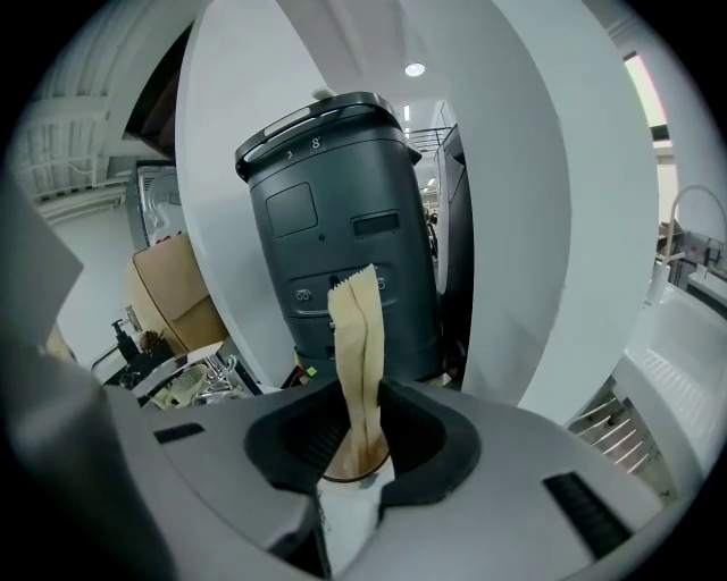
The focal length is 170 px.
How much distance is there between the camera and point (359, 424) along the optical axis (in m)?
0.10

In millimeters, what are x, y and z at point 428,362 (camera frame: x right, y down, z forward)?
(224, 253, 564)

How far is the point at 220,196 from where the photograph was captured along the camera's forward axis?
1.579ft

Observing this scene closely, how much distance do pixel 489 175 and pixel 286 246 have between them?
49.3cm

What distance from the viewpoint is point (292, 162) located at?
1.210 feet

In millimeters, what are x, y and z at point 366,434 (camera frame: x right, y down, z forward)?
(0, 97, 97)

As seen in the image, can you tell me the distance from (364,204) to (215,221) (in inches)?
21.36

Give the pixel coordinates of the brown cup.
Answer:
(352, 463)

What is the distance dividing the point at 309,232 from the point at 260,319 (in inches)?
18.49

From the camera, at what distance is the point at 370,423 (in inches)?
3.80

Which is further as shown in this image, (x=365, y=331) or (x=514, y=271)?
(x=514, y=271)

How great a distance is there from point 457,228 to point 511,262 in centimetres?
52.5

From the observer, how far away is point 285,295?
1.772 ft

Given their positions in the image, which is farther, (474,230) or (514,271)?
(474,230)

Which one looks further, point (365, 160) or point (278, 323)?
point (278, 323)

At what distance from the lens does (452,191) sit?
1.902ft

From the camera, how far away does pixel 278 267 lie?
50.1 centimetres

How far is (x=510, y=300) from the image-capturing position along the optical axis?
192 millimetres
